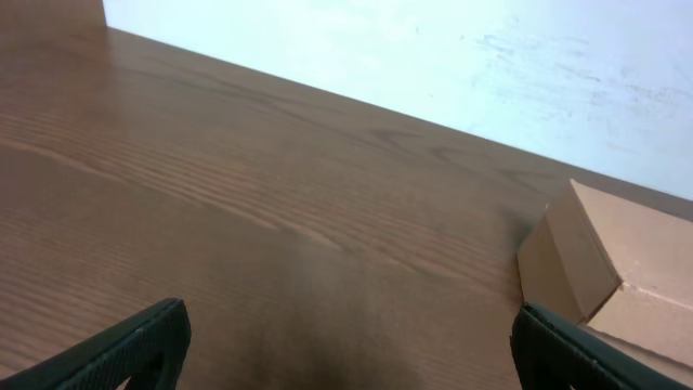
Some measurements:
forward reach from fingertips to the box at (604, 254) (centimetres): 12.5
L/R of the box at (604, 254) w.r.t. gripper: right
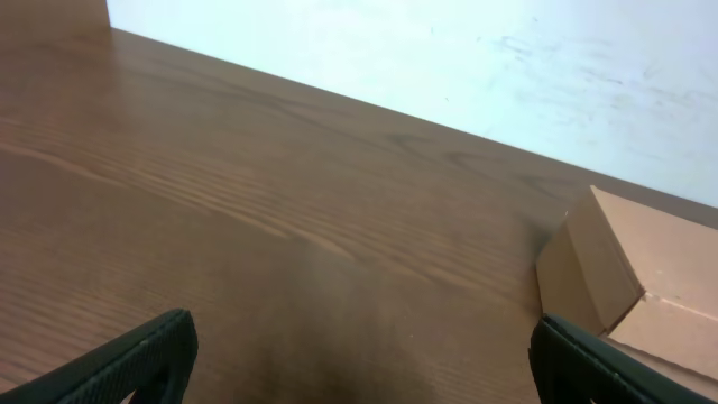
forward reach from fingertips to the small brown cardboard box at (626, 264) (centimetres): 12.4
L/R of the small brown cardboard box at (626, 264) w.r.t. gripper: right
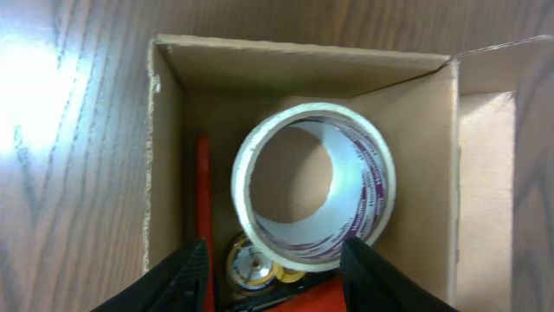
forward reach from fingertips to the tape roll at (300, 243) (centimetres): 7.1
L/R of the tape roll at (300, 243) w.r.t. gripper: right
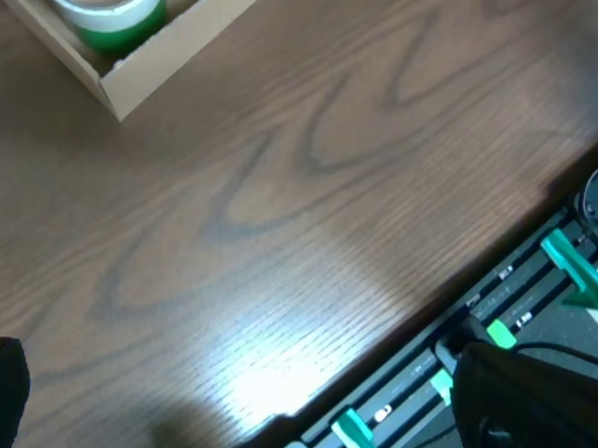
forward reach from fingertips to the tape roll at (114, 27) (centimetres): 28.8
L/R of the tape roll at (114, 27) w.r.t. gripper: left
